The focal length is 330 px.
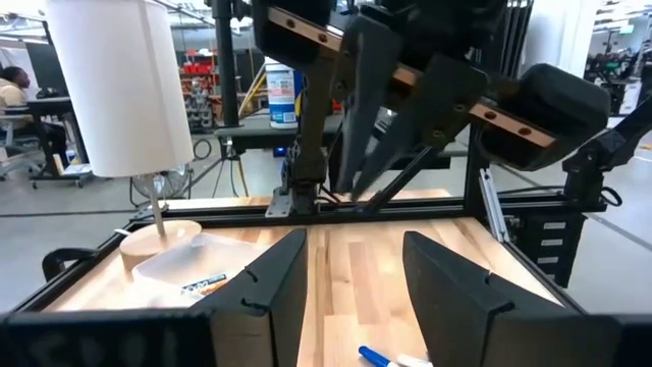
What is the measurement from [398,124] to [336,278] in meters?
0.380

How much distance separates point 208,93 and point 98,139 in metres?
4.406

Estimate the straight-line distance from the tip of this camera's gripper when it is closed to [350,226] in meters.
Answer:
0.571

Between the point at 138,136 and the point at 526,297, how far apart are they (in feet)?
1.727

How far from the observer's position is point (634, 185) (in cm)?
289.2

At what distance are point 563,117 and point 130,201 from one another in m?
3.443

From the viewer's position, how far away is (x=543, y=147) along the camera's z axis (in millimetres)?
180

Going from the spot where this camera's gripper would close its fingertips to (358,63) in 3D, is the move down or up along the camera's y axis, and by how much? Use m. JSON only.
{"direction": "up", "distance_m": 0.078}

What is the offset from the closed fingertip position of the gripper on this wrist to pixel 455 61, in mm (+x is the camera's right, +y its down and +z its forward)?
(49, -77, 43)

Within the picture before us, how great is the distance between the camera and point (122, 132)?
0.468 m

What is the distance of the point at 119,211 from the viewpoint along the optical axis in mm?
2890

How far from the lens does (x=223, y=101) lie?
3.307 feet

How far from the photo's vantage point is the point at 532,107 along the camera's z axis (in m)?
0.172

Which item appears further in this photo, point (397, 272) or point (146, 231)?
point (146, 231)

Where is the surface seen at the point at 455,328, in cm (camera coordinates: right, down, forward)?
(2.8, 3.1, 7.2)

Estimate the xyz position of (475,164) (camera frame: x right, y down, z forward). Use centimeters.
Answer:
(29.0, -4.3, 65.2)

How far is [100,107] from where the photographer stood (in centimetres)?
45.5

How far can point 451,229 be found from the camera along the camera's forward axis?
0.641 m

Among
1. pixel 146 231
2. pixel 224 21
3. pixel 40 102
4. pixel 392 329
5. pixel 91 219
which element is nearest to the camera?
pixel 392 329

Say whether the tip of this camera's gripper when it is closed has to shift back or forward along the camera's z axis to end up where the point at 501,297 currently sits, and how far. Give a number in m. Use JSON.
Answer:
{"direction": "back", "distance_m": 0.046}

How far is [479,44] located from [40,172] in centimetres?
488.6

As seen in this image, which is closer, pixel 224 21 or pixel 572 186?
pixel 572 186

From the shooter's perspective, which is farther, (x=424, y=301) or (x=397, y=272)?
(x=397, y=272)

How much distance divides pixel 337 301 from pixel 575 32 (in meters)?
3.873

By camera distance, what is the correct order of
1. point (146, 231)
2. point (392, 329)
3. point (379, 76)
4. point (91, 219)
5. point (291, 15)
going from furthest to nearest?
point (91, 219)
point (146, 231)
point (392, 329)
point (291, 15)
point (379, 76)

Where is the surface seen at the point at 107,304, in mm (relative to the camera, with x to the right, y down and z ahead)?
(-317, 169, 468)

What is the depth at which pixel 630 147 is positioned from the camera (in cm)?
61.9
